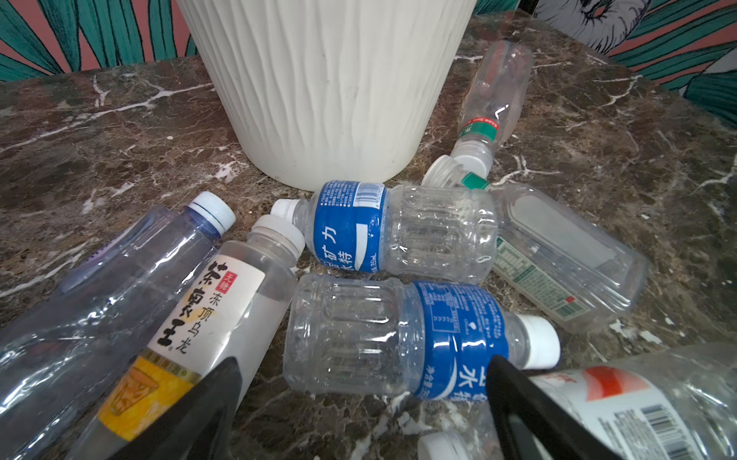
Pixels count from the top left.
Q: Does the blue-label bottle at (398, 338) lie left or right of the jaws?
A. right B. left
A: A
Q: Given the gripper's current pointing direction, how far ahead of the fingertips is the blue-label bottle at (398, 338)?
A. 34 mm B. 59 mm C. 20 mm
A: A
